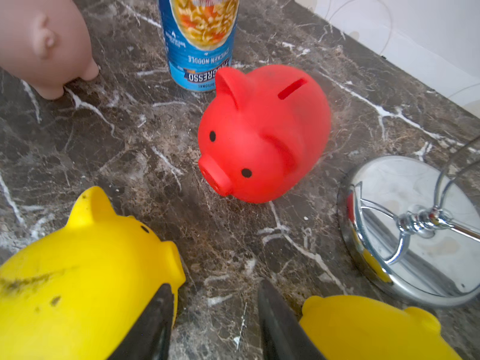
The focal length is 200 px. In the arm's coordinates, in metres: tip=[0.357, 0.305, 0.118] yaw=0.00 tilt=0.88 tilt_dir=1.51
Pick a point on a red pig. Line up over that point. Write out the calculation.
Red pig: at (264, 134)
Going straight down, the gripper lands at: (207, 284)
Error right in the picture ≈ 0.032 m
Error up in the picture ≈ 0.086 m
Picture right, in the arm's axes = (cos(yaw), sin(yaw)) = (cos(0.00), sin(0.00)) = (1.000, 0.000)
Picture up, in the arm's axes = (-sin(yaw), cos(yaw)) = (0.000, 1.000)
Move = error right · picture right + error up · picture up = 0.032 · (1.000, 0.000) + 0.086 · (0.000, 1.000) = (0.032, 0.086) m
New position = tip + move = (0.357, 0.305) + (0.032, 0.086) = (0.389, 0.391) m
Length of the move = √(0.032² + 0.086²) = 0.092 m
Lined up to begin with (within 0.02 m)? 0.092 ≥ 0.02, so no
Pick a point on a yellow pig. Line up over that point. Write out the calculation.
Yellow pig: at (67, 280)
Going straight down, the gripper lands at: (207, 284)
Error right in the picture ≈ -0.074 m
Error up in the picture ≈ 0.005 m
Picture right, in the arm's axes = (cos(yaw), sin(yaw)) = (cos(0.00), sin(0.00)) = (1.000, 0.000)
Picture up, in the arm's axes = (-sin(yaw), cos(yaw)) = (0.000, 1.000)
Move = error right · picture right + error up · picture up = -0.074 · (1.000, 0.000) + 0.005 · (0.000, 1.000) = (-0.074, 0.005) m
New position = tip + move = (0.357, 0.305) + (-0.074, 0.005) = (0.283, 0.310) m
Length of the move = √((-0.074)² + 0.005²) = 0.074 m
Lined up to begin with (within 0.02 m)? 0.074 ≥ 0.02, so no
